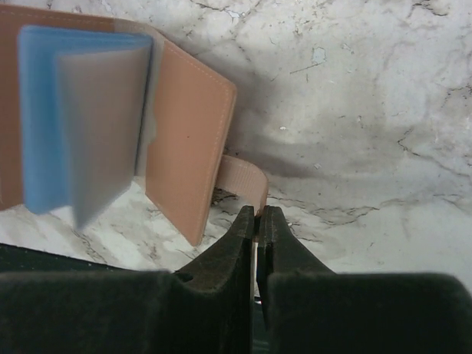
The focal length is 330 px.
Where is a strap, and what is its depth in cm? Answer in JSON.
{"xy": [242, 179], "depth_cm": 19.1}
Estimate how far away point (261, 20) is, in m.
0.166
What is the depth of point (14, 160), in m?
0.153
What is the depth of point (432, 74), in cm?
15.2
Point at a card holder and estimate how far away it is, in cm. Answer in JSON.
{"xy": [176, 161], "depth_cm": 18.6}
